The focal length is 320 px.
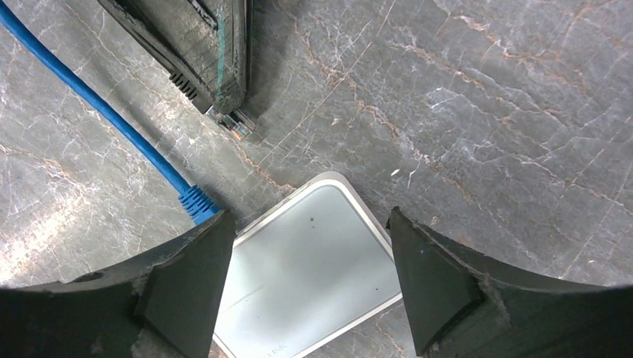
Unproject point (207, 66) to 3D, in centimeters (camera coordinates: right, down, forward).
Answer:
(-4.6, -4.9, 13.7)

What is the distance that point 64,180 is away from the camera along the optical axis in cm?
18.0

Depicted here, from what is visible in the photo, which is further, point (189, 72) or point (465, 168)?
point (465, 168)

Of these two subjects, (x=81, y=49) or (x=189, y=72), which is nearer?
(x=189, y=72)

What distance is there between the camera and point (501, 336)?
0.065m

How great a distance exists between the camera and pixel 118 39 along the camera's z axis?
162 mm

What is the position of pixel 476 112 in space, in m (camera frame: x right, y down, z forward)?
(0.078, -0.033, 0.155)

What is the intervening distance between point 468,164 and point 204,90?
0.427ft

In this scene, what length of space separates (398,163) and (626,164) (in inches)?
4.25

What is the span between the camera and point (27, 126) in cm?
17.6

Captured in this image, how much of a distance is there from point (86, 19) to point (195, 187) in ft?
0.332

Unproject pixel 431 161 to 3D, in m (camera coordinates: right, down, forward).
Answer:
(0.058, -0.009, 0.161)

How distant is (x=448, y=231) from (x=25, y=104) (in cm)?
23.6

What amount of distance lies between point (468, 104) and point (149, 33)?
14.4cm

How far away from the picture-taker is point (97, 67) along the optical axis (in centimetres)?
16.6

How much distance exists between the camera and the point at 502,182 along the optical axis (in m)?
0.160

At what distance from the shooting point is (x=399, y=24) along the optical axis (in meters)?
0.150

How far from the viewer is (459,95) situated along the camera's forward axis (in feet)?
0.505

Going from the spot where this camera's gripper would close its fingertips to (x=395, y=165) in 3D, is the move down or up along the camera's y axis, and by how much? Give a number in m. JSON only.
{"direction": "up", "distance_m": 0.024}

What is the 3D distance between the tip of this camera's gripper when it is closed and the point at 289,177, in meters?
0.029

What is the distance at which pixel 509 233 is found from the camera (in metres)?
0.165

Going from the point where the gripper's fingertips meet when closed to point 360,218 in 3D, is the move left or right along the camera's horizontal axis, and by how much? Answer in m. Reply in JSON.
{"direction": "right", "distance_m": 0.022}

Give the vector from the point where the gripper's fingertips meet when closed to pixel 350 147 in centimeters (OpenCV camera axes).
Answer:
(2.0, -3.3, 1.4)

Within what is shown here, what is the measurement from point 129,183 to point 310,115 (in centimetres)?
10.7
